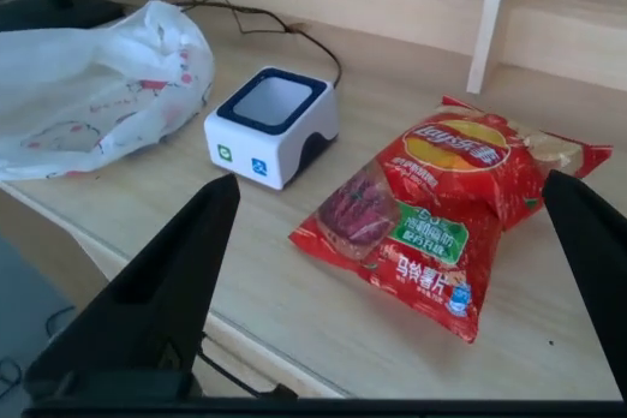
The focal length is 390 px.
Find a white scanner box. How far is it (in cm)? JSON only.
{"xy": [272, 129], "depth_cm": 36.4}
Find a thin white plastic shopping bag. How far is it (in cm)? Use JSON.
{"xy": [93, 91], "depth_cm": 50.4}
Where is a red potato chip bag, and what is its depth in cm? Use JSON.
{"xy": [407, 226], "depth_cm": 27.6}
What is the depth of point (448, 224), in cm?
27.8
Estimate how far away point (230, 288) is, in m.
0.300
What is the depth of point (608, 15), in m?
0.452
